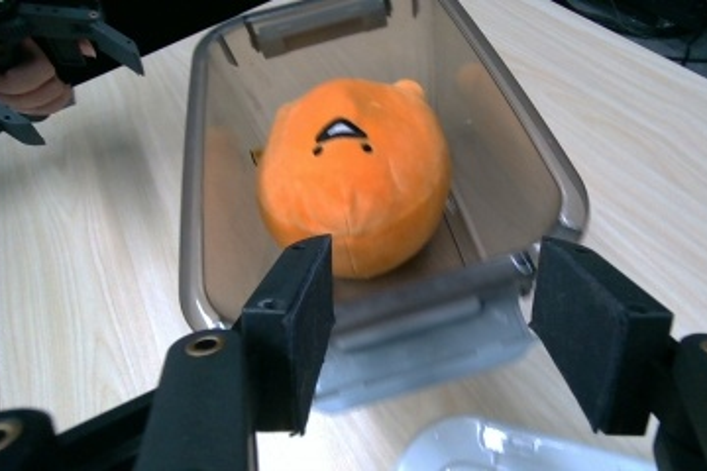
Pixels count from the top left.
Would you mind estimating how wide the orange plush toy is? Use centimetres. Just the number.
10.9
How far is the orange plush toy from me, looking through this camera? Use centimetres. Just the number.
21.8
